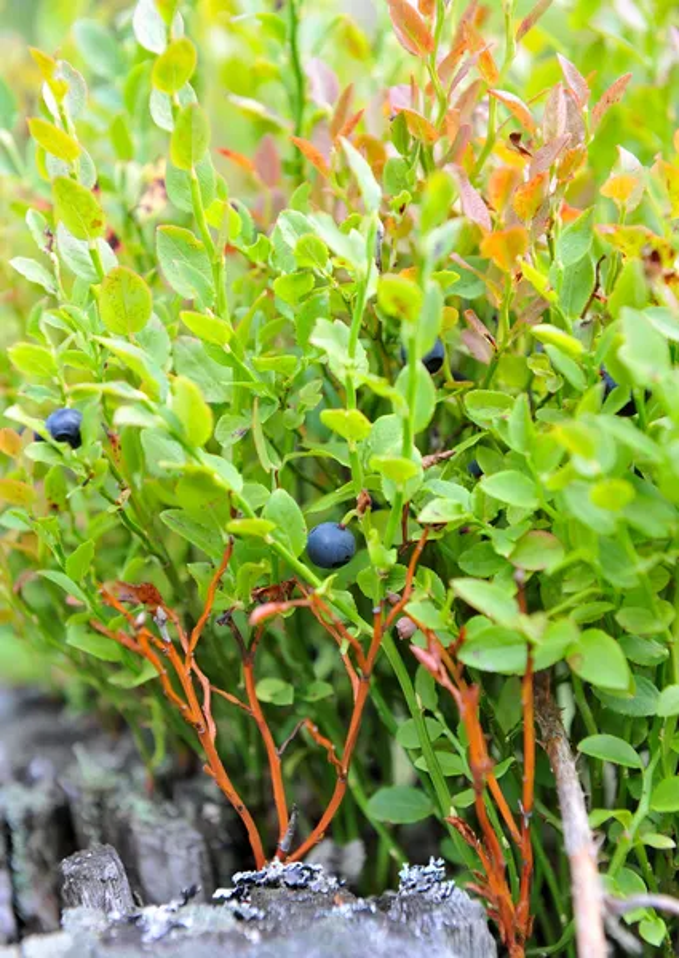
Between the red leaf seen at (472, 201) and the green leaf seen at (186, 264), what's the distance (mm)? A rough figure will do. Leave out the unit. 60
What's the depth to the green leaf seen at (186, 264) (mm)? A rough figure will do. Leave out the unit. 312
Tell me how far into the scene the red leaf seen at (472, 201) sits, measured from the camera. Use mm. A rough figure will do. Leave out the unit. 310
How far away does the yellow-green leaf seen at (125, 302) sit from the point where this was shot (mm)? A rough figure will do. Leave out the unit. 305
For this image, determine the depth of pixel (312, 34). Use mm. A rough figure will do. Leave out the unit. 410
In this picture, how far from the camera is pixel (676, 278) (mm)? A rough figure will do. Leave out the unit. 303
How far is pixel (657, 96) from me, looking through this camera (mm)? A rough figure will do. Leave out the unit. 393
